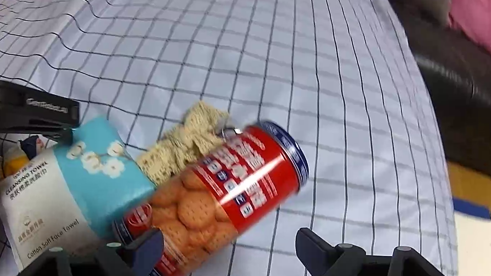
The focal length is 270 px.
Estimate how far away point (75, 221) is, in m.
0.19
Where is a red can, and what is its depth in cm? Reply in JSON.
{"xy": [221, 195], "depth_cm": 18.8}
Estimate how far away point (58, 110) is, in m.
0.16
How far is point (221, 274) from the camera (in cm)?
22.3
